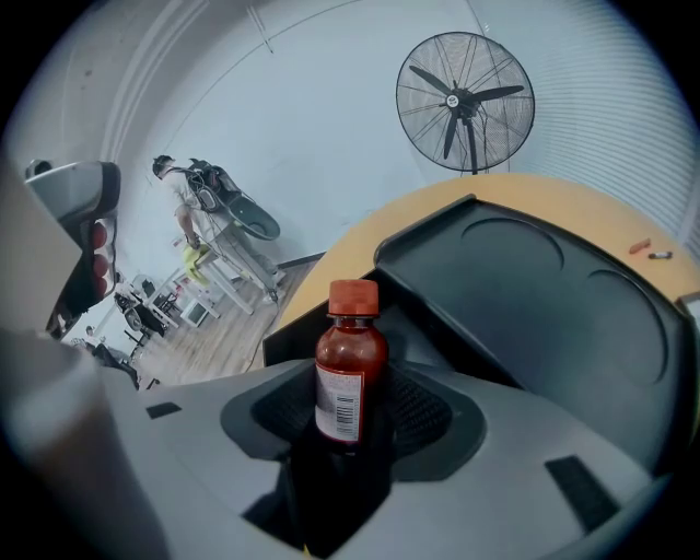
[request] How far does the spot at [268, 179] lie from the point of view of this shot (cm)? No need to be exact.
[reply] approx. 129 cm
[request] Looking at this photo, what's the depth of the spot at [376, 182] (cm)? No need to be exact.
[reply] approx. 122 cm
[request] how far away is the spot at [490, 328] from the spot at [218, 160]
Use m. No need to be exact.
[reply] approx. 2.15 m
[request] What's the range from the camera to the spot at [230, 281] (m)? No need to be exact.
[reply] approx. 2.23 m
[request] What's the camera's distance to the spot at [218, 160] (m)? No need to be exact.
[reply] approx. 1.17 m
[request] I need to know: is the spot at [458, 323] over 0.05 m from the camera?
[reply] yes
